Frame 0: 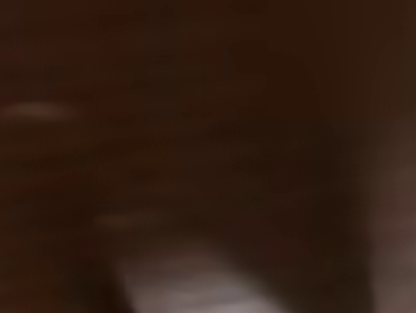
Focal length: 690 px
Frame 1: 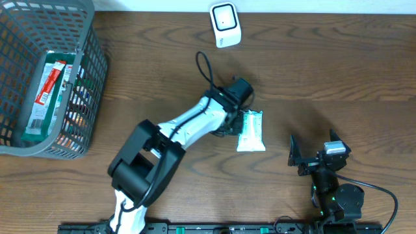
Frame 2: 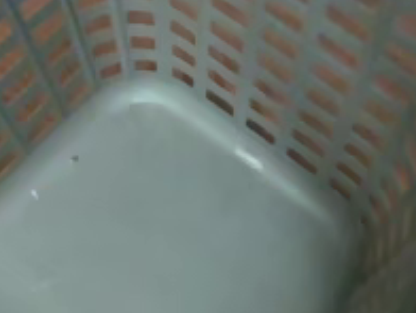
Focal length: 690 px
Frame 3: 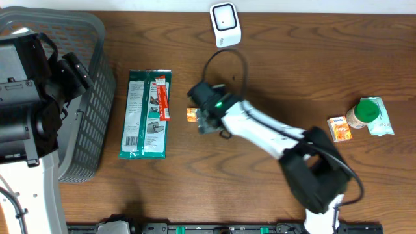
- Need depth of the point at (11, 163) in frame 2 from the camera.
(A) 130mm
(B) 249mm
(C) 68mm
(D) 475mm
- (D)
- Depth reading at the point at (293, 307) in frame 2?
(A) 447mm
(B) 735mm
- (A)
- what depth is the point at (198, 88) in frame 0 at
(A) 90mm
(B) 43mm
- (A)
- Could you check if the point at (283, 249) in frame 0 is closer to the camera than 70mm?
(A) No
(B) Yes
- (A)
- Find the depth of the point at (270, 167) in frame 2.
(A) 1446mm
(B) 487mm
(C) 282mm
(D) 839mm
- (B)
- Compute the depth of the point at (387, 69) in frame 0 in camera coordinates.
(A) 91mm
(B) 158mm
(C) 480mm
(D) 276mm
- (A)
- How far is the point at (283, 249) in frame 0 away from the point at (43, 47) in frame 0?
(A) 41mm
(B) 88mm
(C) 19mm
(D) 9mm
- (A)
